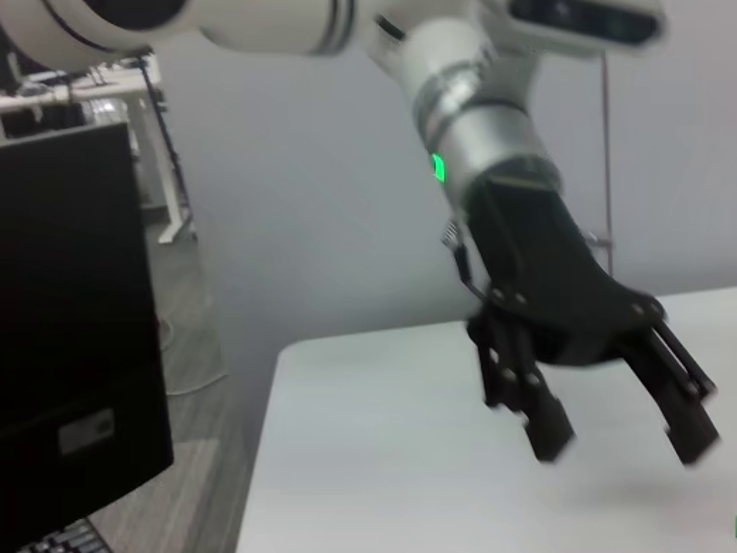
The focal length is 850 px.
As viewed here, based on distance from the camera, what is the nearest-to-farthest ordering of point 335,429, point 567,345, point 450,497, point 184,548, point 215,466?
point 567,345
point 450,497
point 335,429
point 184,548
point 215,466

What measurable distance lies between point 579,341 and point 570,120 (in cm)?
37.1

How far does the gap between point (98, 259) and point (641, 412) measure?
1.452ft

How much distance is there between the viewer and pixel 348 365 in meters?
0.750

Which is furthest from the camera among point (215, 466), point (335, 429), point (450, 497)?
point (215, 466)

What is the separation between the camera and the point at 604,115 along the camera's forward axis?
73.6 cm

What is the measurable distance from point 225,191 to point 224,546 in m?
1.080

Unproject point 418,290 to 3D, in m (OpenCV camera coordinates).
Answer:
(0.048, 0.014, 0.830)

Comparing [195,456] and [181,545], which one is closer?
[181,545]

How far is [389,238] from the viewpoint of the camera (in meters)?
0.811

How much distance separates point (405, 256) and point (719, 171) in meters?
0.290

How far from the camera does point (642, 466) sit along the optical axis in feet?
1.802

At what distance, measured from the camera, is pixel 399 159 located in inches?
30.66

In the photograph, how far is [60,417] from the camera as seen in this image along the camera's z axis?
0.727 meters

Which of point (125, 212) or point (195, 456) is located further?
point (195, 456)

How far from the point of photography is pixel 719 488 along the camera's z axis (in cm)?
51.7

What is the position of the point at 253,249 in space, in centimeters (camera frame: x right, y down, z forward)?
(-11.1, -2.6, 83.1)

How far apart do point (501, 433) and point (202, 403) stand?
1.763 meters

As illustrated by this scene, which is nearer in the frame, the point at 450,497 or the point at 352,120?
the point at 450,497

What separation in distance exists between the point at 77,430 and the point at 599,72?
0.536 m

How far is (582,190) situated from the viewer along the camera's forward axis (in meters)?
0.769

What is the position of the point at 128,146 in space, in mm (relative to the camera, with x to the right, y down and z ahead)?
(-191, -104, 692)

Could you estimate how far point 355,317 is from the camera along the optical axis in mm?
847
